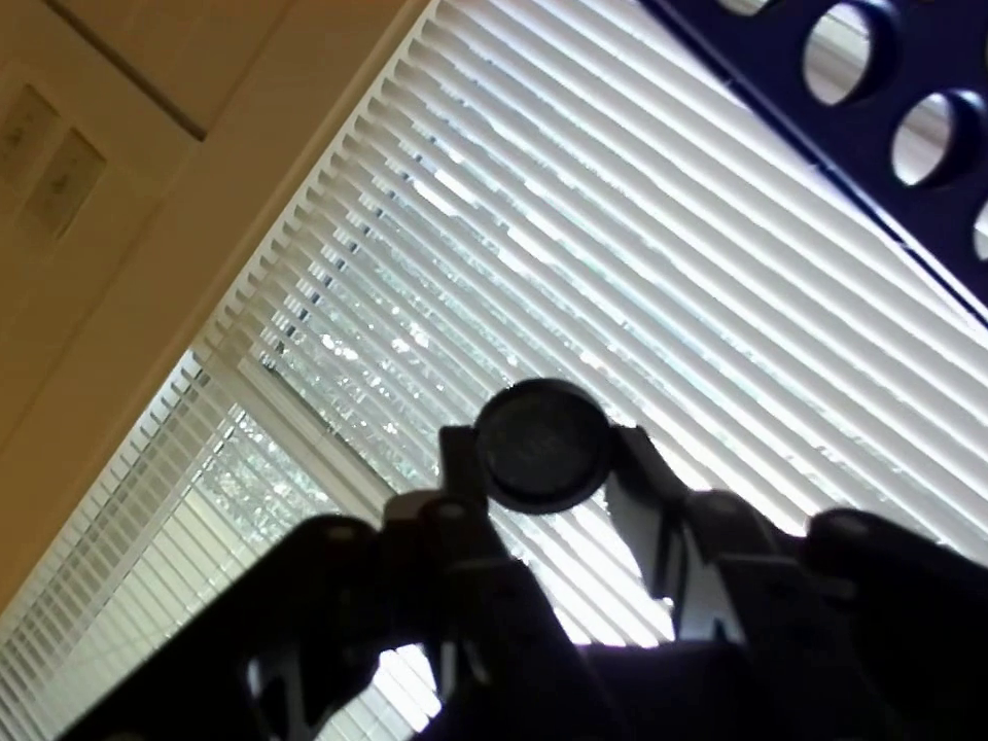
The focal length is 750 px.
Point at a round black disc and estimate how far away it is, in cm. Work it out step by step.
Position in the image: (541, 445)
Opposite edges: (532, 380), (561, 511)
Size in pixels = √((561 − 532)² + (511 − 380)²) = 134 px
Real size ≈ 3.0 cm
Depth = focal length × real size / size in pixels = 750 × 3.0 / 134 = 16.8 cm
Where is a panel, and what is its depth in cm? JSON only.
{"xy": [947, 211], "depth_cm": 19.7}
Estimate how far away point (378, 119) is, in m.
0.714
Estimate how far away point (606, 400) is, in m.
0.644
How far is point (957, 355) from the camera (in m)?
0.529
